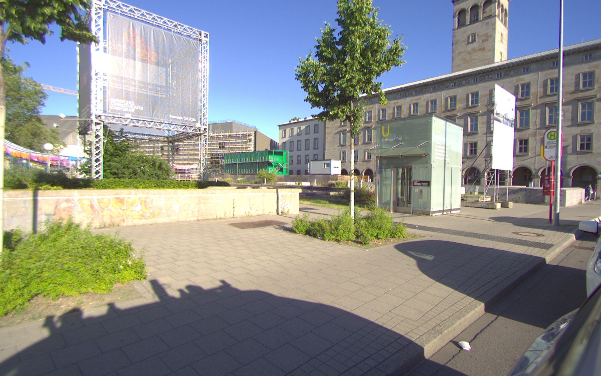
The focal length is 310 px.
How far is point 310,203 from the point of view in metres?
17.2

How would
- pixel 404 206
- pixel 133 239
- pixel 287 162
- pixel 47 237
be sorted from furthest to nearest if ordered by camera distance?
pixel 287 162 → pixel 404 206 → pixel 133 239 → pixel 47 237

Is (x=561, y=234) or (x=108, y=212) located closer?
(x=108, y=212)

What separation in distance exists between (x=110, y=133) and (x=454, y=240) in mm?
16171

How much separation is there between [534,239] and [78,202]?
11319 mm

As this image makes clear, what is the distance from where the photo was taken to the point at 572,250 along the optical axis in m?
7.29

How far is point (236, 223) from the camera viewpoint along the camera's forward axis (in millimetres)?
8978

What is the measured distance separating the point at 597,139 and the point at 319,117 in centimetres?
5184

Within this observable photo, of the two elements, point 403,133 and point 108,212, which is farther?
point 403,133

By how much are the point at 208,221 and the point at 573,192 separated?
28.0 metres

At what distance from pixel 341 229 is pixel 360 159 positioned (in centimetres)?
6533

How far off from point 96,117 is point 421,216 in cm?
1489

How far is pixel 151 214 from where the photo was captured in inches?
338

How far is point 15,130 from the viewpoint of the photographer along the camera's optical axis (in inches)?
2190

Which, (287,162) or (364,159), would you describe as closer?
(364,159)

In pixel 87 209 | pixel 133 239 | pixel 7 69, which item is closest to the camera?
pixel 7 69

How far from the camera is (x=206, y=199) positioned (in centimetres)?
961

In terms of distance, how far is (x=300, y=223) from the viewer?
7960mm

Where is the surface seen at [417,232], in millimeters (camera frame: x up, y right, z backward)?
(-1288, 3356, -8605)

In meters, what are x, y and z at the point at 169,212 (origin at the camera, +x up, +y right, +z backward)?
(-0.78, -3.63, -8.87)

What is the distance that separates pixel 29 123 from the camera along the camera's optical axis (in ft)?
186

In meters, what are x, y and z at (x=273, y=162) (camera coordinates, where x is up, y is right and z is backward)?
(5.16, -5.44, -74.72)

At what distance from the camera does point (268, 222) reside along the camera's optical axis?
931 cm
